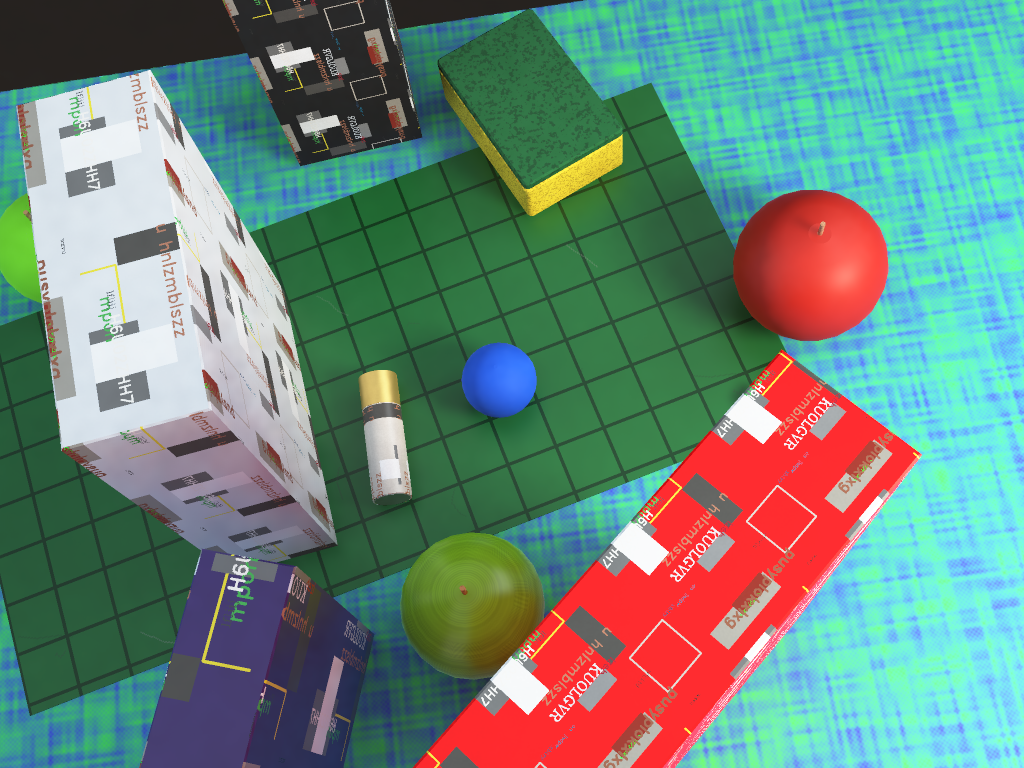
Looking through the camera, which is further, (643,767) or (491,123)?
(491,123)

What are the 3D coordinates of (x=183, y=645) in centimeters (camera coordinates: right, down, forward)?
(-12.6, 10.1, 48.2)

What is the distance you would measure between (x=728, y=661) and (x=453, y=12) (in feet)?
3.20

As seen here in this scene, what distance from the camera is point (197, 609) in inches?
19.17

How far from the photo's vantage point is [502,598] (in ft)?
1.92

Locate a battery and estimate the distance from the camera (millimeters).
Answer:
[385,438], 659 millimeters

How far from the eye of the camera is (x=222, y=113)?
76.4 cm

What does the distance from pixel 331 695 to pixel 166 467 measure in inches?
5.73

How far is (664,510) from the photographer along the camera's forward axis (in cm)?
36.7

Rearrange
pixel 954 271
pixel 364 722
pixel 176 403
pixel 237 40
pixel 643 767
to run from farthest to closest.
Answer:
1. pixel 237 40
2. pixel 954 271
3. pixel 364 722
4. pixel 176 403
5. pixel 643 767

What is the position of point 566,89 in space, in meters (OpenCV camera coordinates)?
(0.031, -0.165, 0.704)

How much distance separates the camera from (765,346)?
0.68 m

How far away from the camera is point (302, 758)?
1.784 ft

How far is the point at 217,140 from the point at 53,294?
30.0 centimetres

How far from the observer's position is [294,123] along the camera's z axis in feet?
2.31

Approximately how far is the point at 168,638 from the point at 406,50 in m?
0.37

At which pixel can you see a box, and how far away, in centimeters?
[167,327], 47.1 centimeters

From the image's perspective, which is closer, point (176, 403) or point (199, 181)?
point (176, 403)

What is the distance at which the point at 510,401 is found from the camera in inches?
25.62
